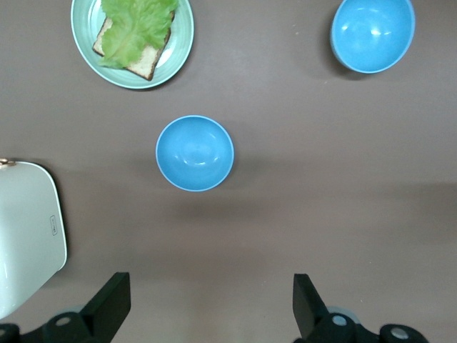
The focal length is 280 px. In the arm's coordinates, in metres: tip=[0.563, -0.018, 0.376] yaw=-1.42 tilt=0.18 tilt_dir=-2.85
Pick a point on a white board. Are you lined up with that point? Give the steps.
White board: pixel (26, 236)
Spot straight below the gripper: (219, 156)
Gap right in the picture ~ -0.311 m
Gap up in the picture ~ -0.101 m
Picture right, in the arm's axes = (cos(yaw), sin(yaw)) = (cos(-1.42), sin(-1.42)) = (0.150, -0.989)
Picture up, in the arm's axes = (-sin(yaw), cos(yaw)) = (0.989, 0.150)
Move = gap right * picture right + gap up * picture up = -0.311 * (0.150, -0.989) + (-0.101) * (0.989, 0.150) = (-0.147, 0.292) m
Goal = tip + move = (0.563, -0.018) + (-0.147, 0.292) = (0.416, 0.274) m
Distance to move = sqrt((-0.147)**2 + 0.292**2) = 0.327 m
Lined up (within 0.02 m)? 0.327 >= 0.02, so no
